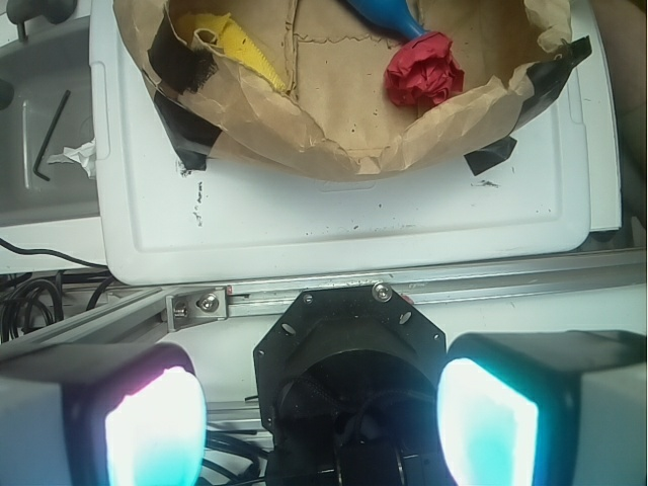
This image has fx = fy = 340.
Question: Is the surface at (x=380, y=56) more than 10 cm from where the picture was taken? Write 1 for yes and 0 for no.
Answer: 1

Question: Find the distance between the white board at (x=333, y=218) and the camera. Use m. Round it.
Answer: 0.31 m

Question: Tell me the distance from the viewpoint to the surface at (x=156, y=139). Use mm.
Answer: 313 mm

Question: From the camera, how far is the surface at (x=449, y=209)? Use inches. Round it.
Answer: 12 in

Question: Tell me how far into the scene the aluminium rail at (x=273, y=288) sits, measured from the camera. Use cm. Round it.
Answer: 31 cm

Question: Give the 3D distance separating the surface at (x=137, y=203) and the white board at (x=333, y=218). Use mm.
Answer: 186 mm

